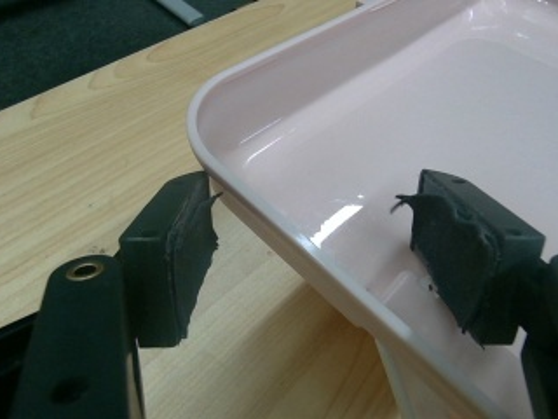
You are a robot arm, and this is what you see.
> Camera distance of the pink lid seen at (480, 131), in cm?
Close to 16.8 cm.
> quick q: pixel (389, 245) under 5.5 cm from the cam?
No
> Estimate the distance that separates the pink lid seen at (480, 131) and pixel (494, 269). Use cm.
Estimated: 11.4 cm.
